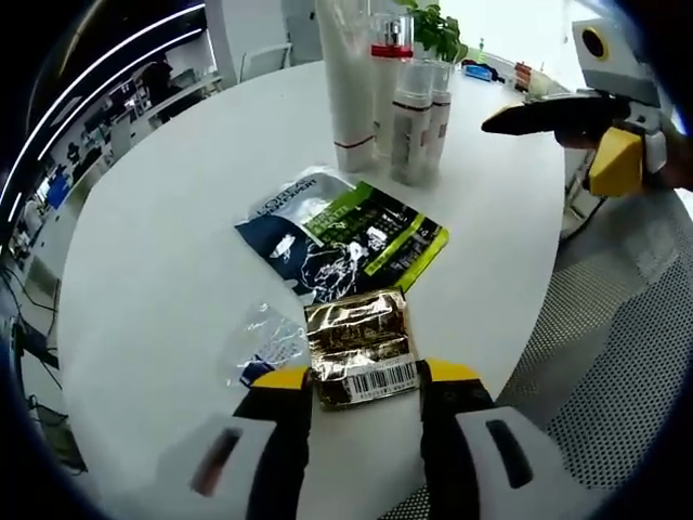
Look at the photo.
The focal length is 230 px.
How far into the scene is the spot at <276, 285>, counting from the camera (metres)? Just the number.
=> 0.162
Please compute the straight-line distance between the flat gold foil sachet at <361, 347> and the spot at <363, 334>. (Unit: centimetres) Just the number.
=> 0.8
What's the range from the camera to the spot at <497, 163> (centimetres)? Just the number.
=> 24.7
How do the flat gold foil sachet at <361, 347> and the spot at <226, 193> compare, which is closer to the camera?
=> flat gold foil sachet at <361, 347>
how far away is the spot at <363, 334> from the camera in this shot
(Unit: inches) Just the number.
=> 4.8
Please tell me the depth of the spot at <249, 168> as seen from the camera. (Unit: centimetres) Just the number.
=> 25.3
